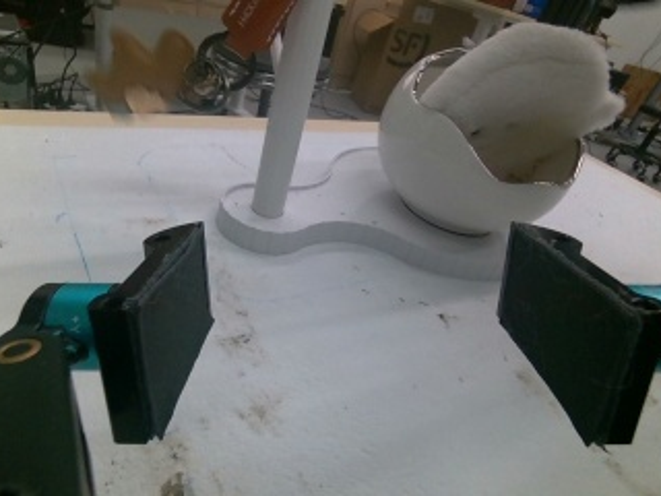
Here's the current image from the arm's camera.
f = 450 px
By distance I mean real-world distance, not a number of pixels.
1. How far is the spot at (197, 325) from the spot at (56, 46)?
Roughly 267.4 centimeters
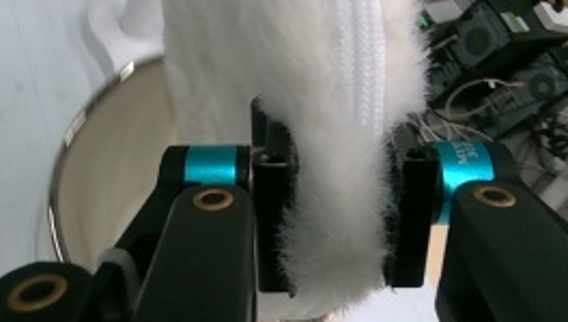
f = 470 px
2. How far is the spot at (543, 7) from the spot at (538, 110)?
Roughly 32.1 centimeters
